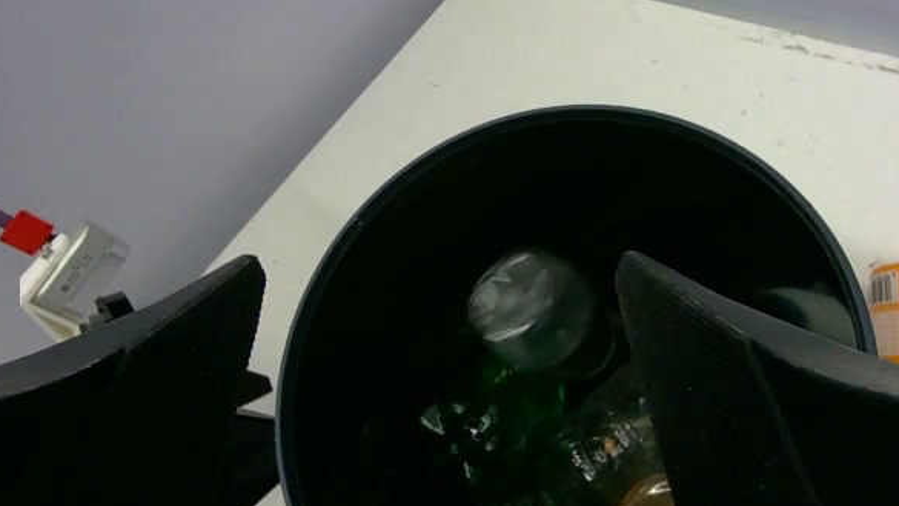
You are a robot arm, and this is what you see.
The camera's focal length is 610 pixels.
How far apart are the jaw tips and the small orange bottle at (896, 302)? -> 34.3cm
